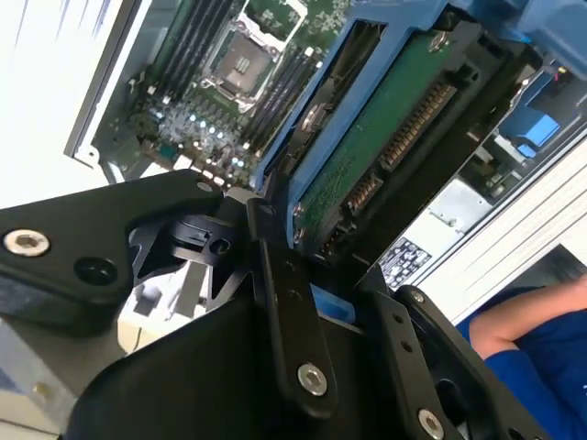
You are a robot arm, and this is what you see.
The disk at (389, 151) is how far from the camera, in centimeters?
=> Maybe 10.1 centimeters.
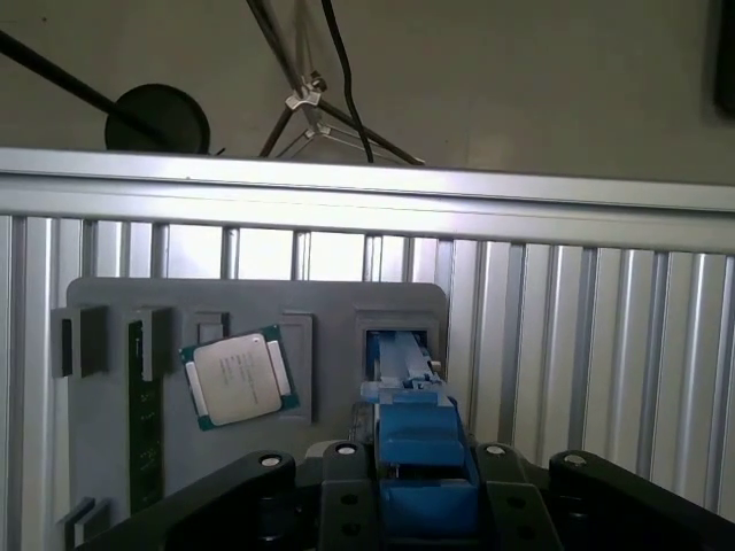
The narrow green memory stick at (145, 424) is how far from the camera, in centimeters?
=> Maybe 23.4 centimeters.
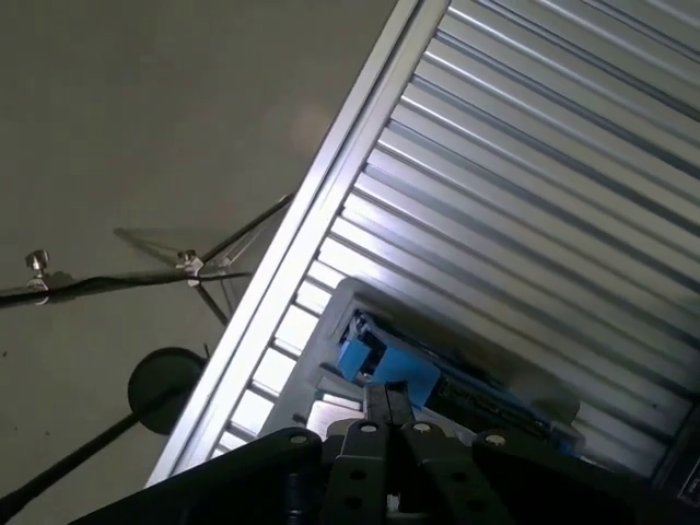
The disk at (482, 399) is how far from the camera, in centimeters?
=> Maybe 19.9 centimeters.
